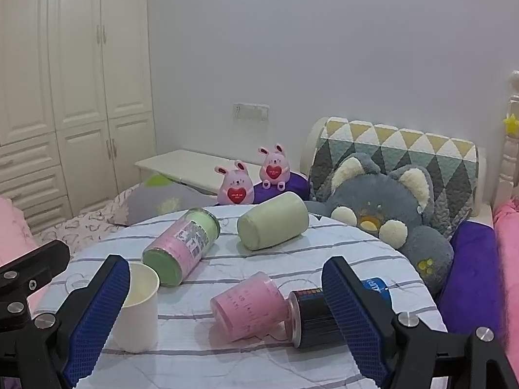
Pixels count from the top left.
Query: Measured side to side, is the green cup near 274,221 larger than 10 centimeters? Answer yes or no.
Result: No
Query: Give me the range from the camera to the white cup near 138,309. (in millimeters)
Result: 256 millimeters
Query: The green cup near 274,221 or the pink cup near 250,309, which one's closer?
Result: The pink cup
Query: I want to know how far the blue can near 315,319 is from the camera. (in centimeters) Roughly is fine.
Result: 27 centimeters
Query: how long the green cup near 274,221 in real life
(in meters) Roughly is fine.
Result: 0.12 meters
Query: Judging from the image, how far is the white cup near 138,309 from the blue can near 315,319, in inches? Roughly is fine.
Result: 7 inches
